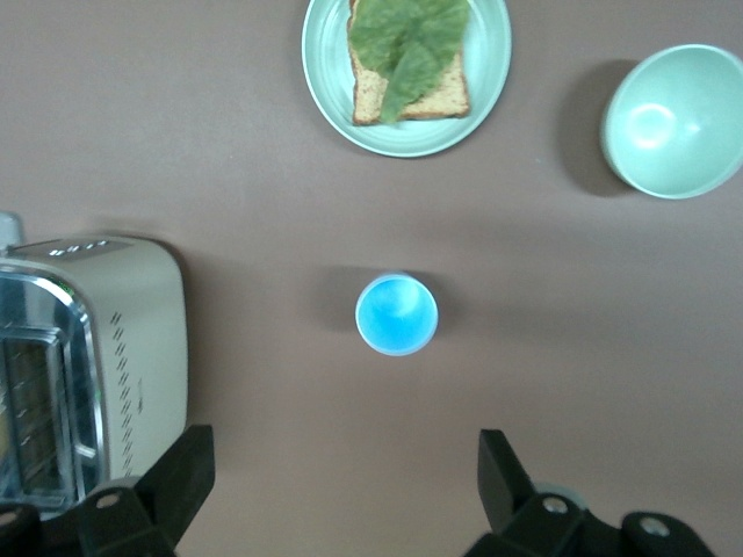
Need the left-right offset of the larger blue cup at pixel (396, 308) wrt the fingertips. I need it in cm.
Something like 3.3 cm right.
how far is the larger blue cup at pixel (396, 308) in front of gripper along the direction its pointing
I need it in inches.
That'd be 13.4 in.
